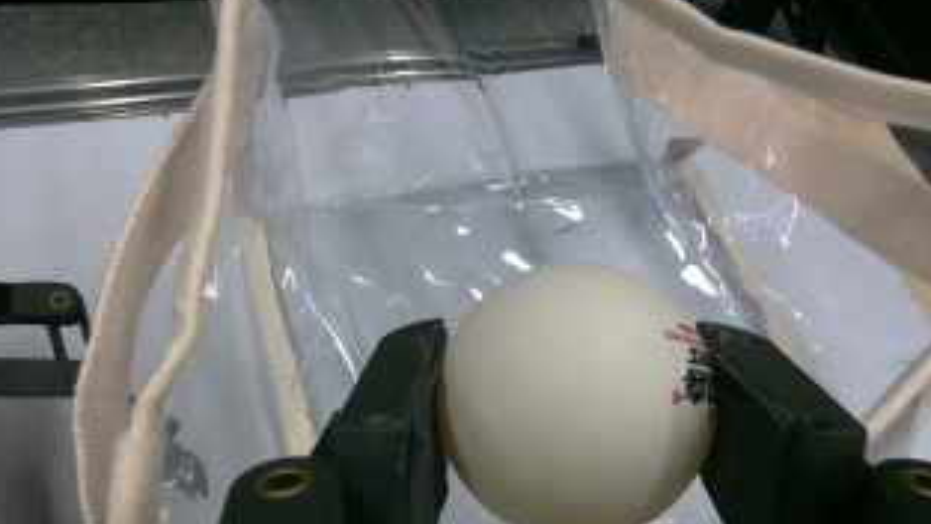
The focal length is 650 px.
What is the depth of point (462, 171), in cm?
34.4
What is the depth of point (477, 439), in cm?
8.5
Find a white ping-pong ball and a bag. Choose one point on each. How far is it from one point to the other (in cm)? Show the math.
White ping-pong ball: pixel (575, 403), depth ≈ 8.2 cm
Bag: pixel (417, 209), depth ≈ 33.0 cm
Offset across the image ≈ 9.3 cm
Depth offset = 33.0 - 8.2 = 24.8 cm
Straight-line distance = √(offset across the image² + depth offset²) = √(9.3² + 24.8²) = 26.5 cm
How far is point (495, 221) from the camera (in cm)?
33.7
